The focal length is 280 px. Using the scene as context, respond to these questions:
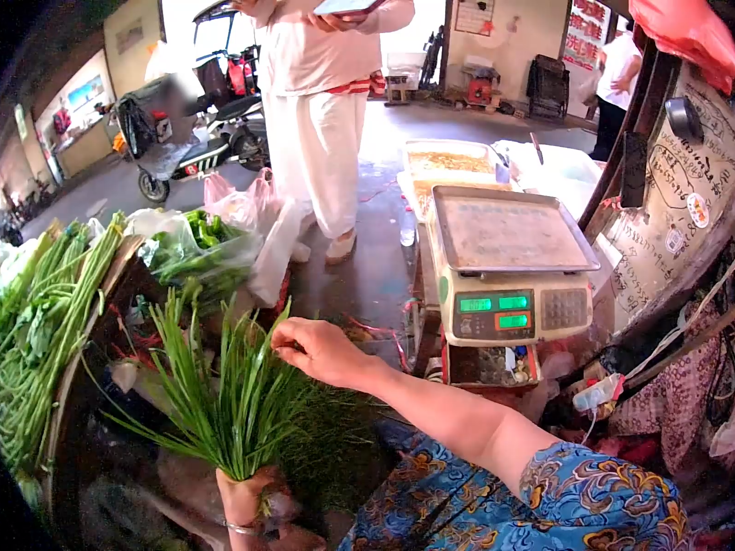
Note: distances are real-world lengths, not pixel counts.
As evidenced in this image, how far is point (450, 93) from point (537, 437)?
3.056 m

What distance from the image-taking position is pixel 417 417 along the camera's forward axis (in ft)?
1.024

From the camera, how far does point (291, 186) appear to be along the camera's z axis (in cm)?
113.9

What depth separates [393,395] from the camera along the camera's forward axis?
0.320 metres

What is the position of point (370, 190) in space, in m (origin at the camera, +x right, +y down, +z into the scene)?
(0.011, -0.491, 1.591)

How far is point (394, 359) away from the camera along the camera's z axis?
91.8 centimetres

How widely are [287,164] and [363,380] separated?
0.903m

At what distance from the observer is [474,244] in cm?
46.1

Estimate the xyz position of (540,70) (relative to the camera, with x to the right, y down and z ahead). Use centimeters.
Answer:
(184.9, -231.4, 206.8)

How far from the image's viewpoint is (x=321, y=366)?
12.86 inches

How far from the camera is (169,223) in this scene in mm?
624

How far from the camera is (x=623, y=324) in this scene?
0.442 meters

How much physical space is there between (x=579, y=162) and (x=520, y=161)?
0.227 meters

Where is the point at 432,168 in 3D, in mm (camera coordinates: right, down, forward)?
(219, -368, 906)

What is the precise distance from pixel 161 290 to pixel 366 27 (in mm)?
733

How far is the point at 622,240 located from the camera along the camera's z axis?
439mm

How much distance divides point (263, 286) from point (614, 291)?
1028mm
